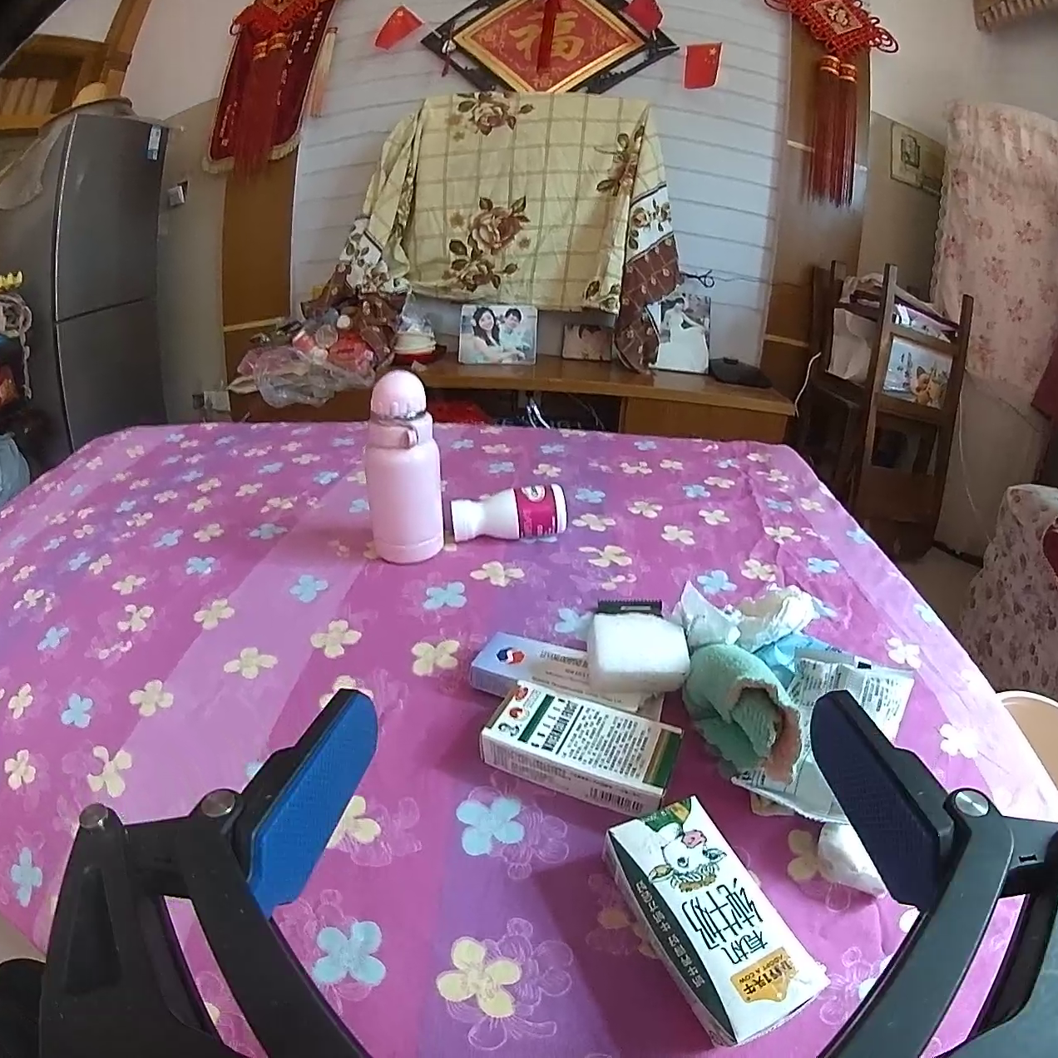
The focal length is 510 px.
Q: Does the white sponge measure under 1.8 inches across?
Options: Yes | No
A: No
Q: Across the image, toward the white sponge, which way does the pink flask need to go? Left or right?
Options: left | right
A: right
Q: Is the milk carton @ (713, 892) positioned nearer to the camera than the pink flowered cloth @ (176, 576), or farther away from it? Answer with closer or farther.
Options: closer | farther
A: closer
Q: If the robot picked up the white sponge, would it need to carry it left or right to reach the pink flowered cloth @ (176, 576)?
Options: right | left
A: left
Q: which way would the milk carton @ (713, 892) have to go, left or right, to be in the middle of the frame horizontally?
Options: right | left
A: left
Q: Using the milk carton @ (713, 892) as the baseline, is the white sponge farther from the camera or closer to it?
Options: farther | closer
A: farther
